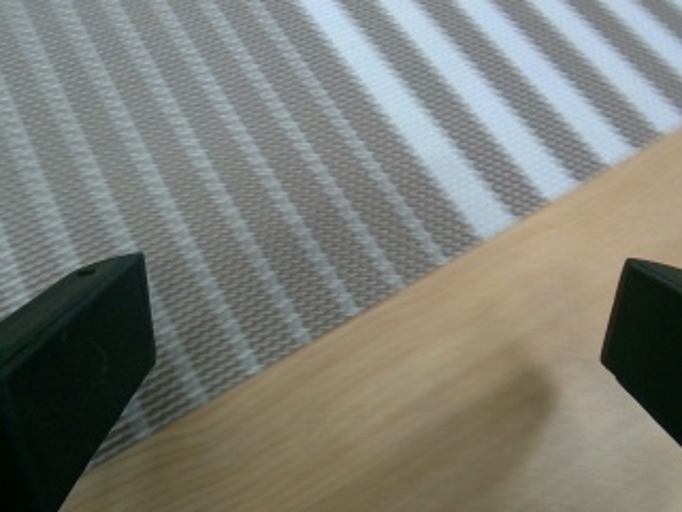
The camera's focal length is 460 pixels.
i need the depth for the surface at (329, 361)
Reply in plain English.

The distance between the camera and the surface at (329, 361) comes out to 10.3 centimetres.

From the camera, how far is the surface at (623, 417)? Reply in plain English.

The estimated depth of the surface at (623, 417) from the camera is 10.4 centimetres.

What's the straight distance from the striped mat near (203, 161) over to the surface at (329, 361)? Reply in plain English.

Going straight from the striped mat near (203, 161) to the surface at (329, 361) covers 6.1 centimetres.

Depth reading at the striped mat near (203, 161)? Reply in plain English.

From where the picture was taken, the striped mat near (203, 161) is about 12.0 centimetres away.

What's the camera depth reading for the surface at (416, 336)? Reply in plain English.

The photo places the surface at (416, 336) at a depth of 10.7 centimetres.

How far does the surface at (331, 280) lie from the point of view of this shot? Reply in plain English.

The surface at (331, 280) has a depth from the camera of 11.0 centimetres.

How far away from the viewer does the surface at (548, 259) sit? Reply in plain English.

The distance from the camera to the surface at (548, 259) is 11.7 centimetres.

